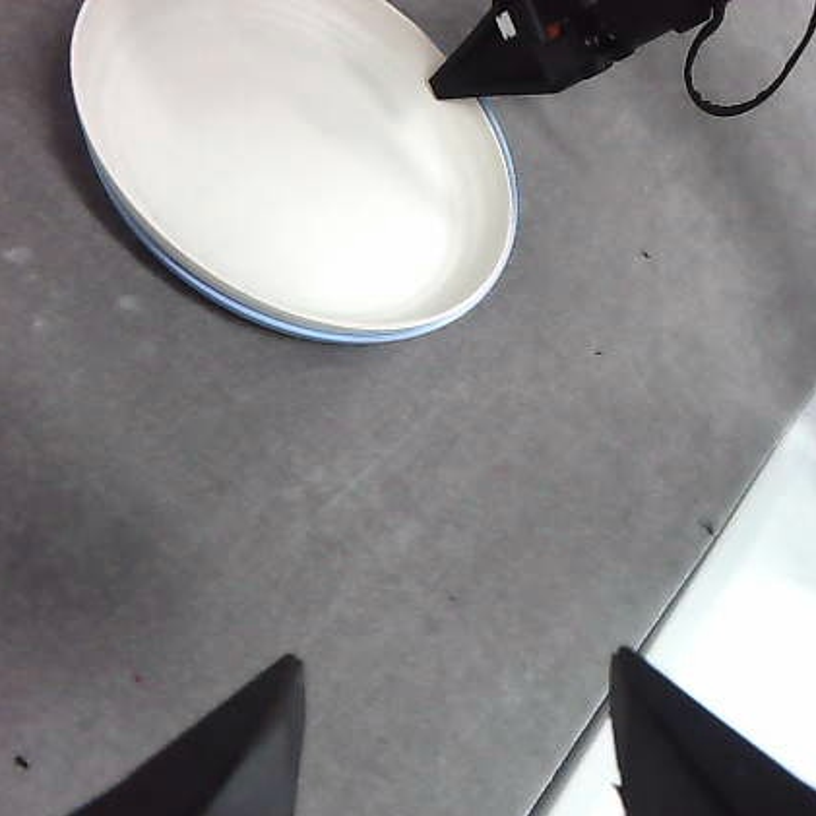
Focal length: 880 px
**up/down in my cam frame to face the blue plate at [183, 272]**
Up.

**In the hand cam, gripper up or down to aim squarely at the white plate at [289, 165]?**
Up.

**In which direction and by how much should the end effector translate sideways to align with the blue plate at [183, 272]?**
Left 113 millimeters.

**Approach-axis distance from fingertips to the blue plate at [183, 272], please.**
256 millimeters.

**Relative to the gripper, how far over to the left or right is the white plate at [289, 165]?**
Left 80 millimeters.

